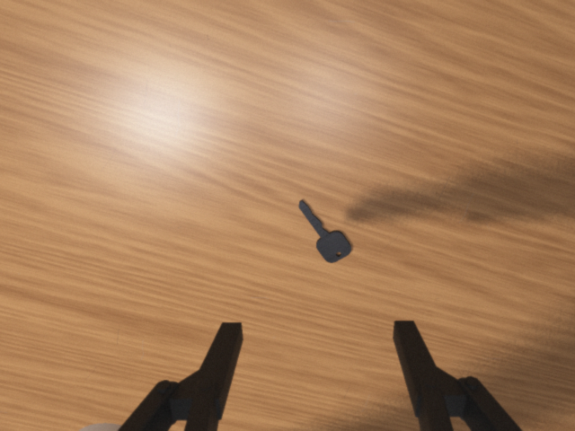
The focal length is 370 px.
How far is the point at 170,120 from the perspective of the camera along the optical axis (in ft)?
0.824

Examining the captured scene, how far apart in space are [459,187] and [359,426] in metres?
0.256

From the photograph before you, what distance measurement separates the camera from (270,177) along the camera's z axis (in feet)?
0.854

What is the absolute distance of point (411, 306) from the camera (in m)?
0.293

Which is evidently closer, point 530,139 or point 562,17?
point 562,17

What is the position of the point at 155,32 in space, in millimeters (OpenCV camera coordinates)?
(-79, -110, 230)

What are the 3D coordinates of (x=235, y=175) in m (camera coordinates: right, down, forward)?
(-0.036, -0.028, 0.262)

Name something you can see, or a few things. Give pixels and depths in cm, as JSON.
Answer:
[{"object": "key", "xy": [327, 239], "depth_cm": 27.2}]

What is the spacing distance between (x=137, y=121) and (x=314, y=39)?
0.416 ft

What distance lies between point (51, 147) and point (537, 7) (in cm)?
32.2

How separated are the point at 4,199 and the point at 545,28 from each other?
1.248 feet

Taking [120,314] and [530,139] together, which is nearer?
[530,139]

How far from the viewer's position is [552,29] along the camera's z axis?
205 millimetres

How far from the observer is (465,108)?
8.97 inches

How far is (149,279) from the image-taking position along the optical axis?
30.5cm

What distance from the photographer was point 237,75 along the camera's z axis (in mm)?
235

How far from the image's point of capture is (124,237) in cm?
29.1
